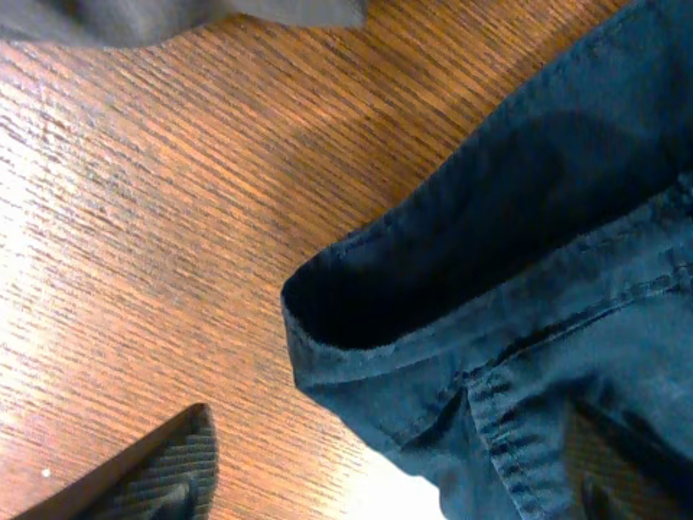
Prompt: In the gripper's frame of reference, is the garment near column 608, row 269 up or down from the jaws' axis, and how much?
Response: 0.9 inches up

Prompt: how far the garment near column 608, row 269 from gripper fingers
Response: around 2.3 inches

